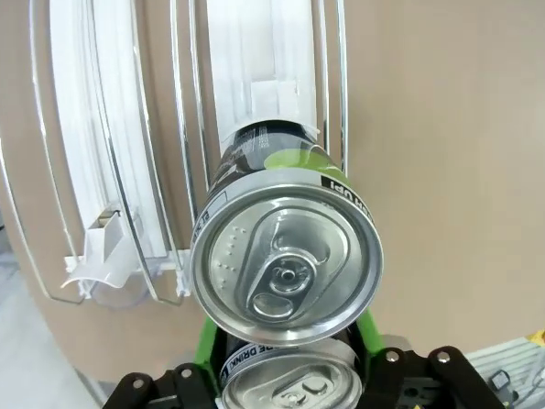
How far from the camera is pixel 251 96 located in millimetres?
207

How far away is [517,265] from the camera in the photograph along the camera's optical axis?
0.899ft

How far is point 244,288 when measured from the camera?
0.091 m

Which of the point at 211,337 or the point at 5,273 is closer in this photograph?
the point at 211,337

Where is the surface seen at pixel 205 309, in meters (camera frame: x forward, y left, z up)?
(0.094, 0.020, -0.031)

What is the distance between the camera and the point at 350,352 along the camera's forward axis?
10.6cm

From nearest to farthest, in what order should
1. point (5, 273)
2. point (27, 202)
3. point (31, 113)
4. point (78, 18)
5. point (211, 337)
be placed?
1. point (211, 337)
2. point (78, 18)
3. point (31, 113)
4. point (27, 202)
5. point (5, 273)

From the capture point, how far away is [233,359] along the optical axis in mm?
107

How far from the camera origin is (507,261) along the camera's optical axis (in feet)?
0.889

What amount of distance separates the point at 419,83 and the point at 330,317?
0.188m

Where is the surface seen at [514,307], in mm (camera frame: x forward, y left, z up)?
(297, -279, -114)

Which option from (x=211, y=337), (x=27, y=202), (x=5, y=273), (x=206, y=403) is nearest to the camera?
(x=206, y=403)

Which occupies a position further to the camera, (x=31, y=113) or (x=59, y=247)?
(x=59, y=247)

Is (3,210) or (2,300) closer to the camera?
(3,210)

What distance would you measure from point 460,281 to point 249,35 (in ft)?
0.912

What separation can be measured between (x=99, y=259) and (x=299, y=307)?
154 millimetres

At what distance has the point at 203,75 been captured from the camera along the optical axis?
202 mm

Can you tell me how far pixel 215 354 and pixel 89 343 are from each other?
263 mm

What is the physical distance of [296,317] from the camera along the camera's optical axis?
0.094 metres

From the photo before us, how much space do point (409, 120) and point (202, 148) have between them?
147 millimetres

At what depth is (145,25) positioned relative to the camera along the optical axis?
7.33 inches

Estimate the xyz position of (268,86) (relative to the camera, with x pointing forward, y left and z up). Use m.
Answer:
(0.204, 0.003, 0.076)

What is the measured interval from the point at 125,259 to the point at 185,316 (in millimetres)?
97
